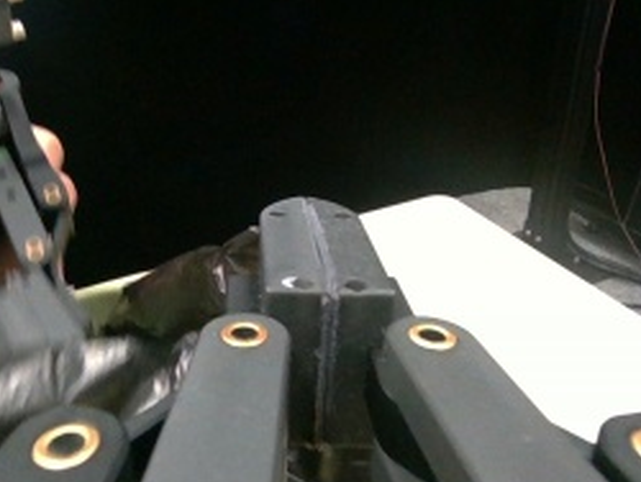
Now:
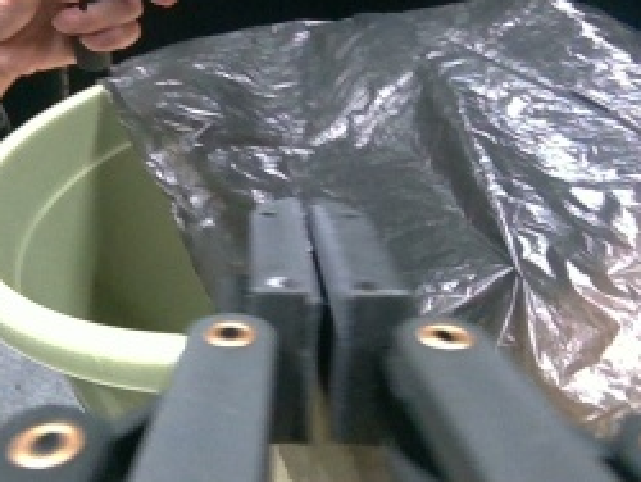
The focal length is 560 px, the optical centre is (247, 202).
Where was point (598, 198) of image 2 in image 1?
out of view
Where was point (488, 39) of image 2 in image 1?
hidden
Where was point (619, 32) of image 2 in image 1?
hidden
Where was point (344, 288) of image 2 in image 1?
moved
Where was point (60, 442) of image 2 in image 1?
on the gripper
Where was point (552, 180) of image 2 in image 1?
out of view
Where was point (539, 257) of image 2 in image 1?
out of view
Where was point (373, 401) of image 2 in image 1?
on the gripper
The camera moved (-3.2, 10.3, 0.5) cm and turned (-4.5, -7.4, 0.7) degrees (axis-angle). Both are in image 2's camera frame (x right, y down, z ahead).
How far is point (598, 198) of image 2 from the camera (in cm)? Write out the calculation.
In image 1: out of view, so can't triangulate
Depth: about 14.5 cm
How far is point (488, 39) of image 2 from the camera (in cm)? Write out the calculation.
In image 1: hidden, so can't triangulate
Depth: about 21.9 cm
